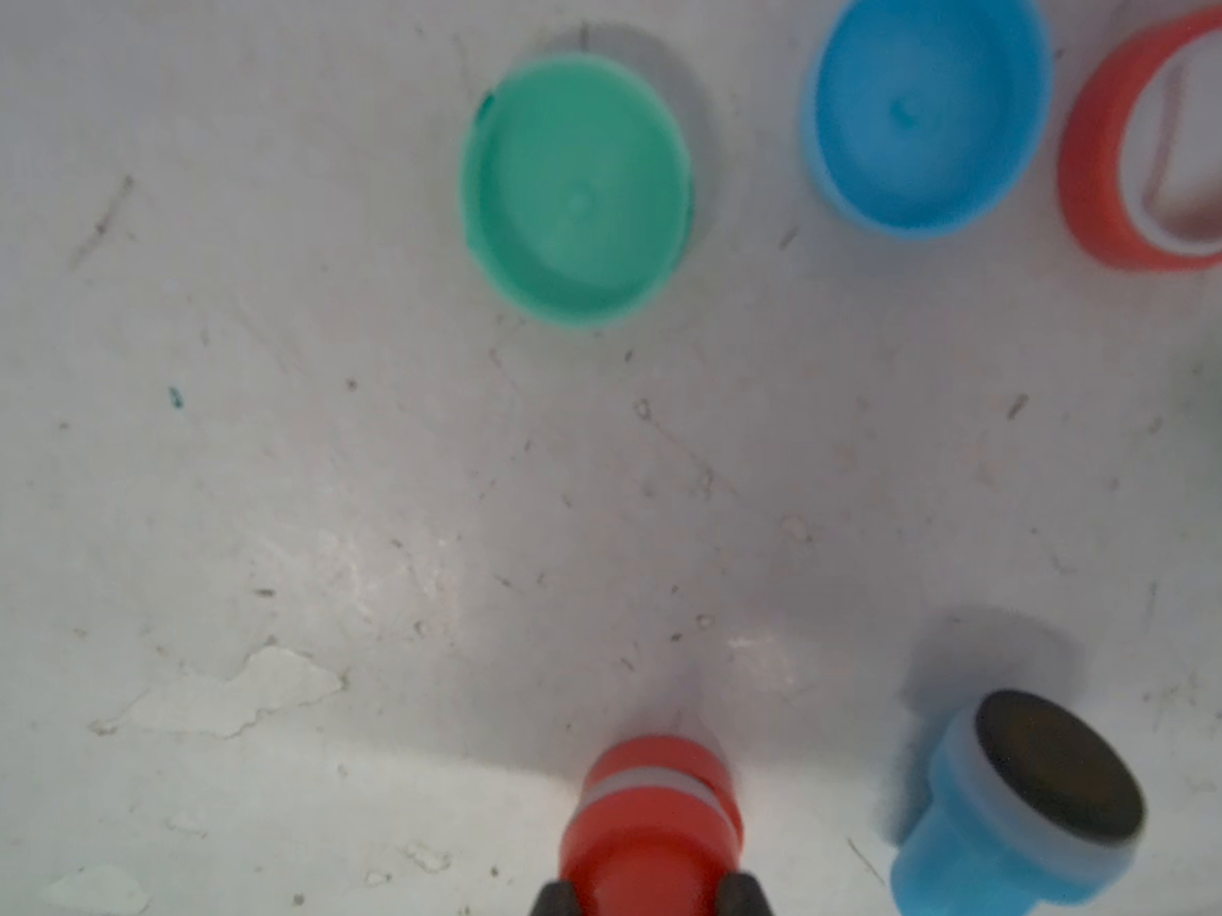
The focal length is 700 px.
Along the image's vertical axis, the blue cap located at (926,92) is displaced from the blue stamp located at (1004,826) in this direction: up.
In this photo, the way the red cap located at (1195,133) must go, left or right, to reach the blue stamp located at (1004,826) is left.
Considering only the image's vertical axis, the way the red stamp located at (652,836) lies from the blue cap located at (926,92) is down.
